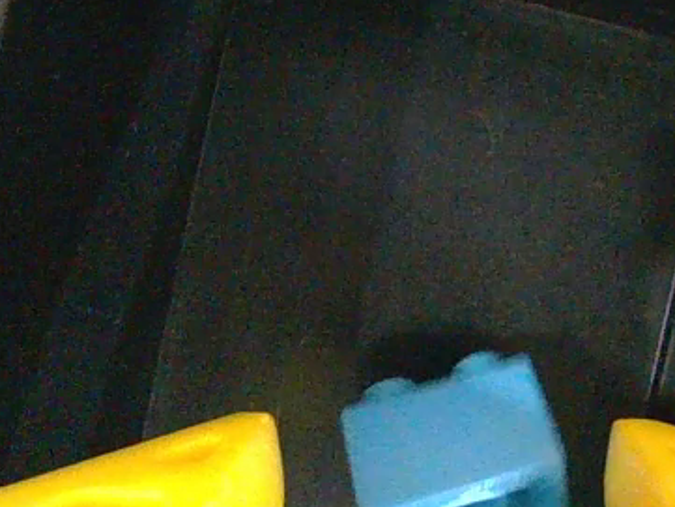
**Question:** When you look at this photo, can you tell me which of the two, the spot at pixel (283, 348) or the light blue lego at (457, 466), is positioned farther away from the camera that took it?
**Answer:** the spot at pixel (283, 348)

